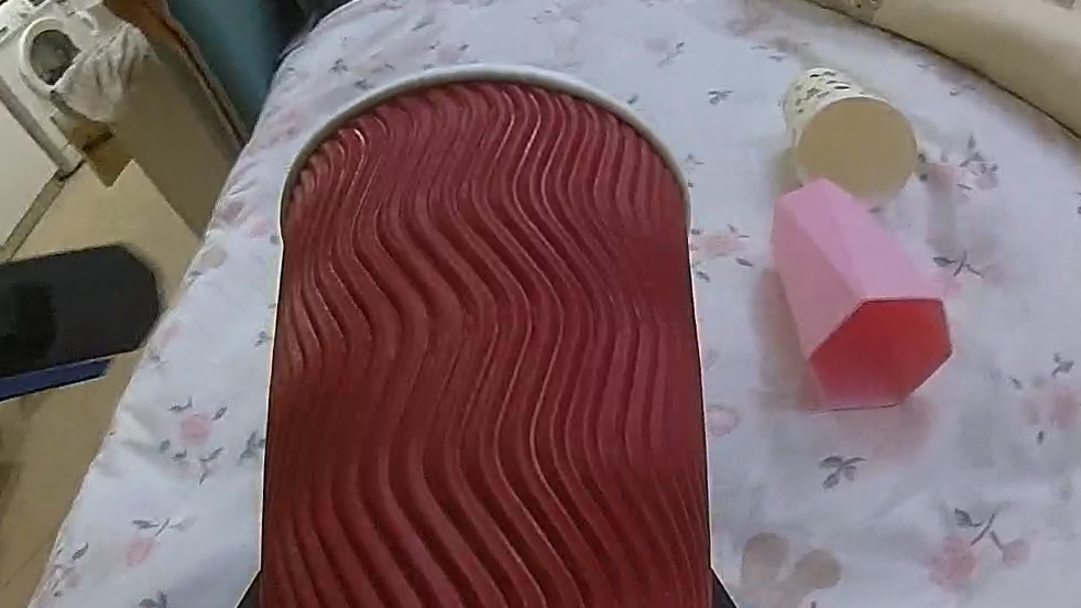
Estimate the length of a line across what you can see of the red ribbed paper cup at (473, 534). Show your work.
Physical size: about 6.1 cm
Opposite edges: (263, 534), (708, 534)
Apparent size = 708 - 263 = 445 px
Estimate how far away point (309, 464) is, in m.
0.09
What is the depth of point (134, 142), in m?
0.89
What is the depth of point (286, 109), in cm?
55.2
